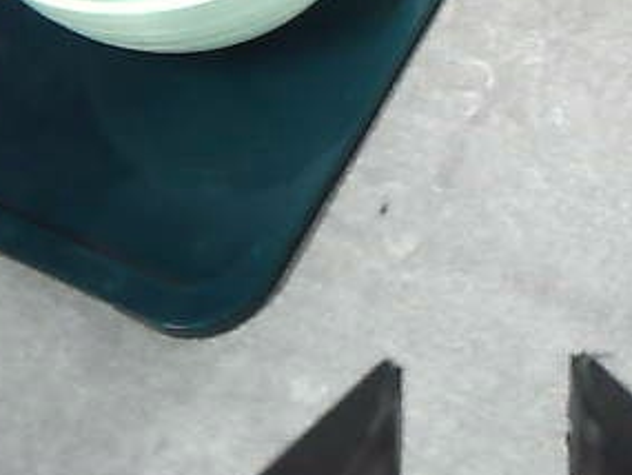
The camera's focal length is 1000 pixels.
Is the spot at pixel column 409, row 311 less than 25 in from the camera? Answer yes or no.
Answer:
yes
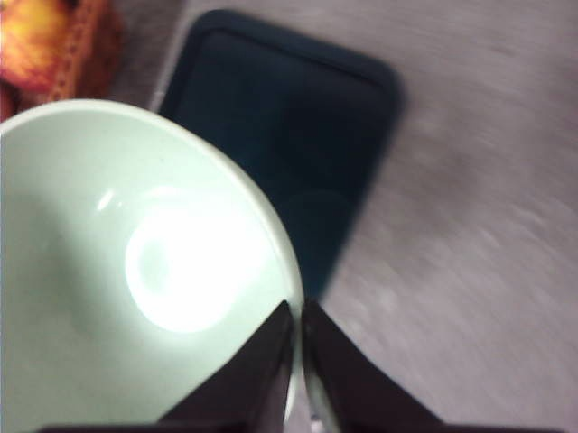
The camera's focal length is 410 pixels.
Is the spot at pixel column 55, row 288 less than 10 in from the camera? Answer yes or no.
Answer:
yes
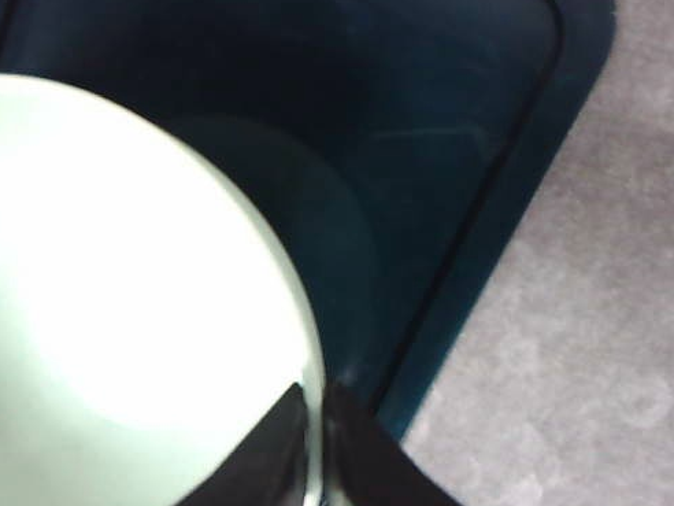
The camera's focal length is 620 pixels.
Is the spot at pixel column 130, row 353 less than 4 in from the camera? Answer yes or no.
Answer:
no
